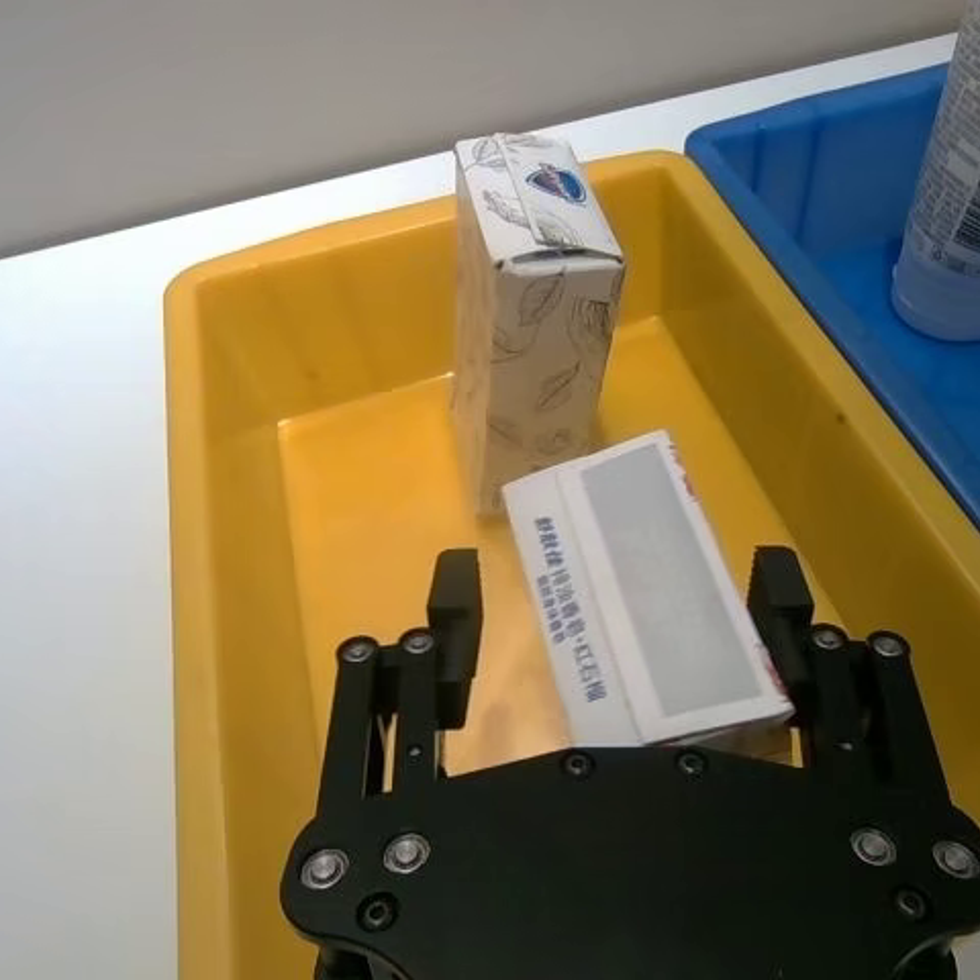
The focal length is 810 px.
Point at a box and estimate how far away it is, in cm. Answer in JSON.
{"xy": [658, 654], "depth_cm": 13.9}
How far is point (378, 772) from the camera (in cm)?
12.5
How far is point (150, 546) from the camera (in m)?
0.271
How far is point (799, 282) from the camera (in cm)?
23.9
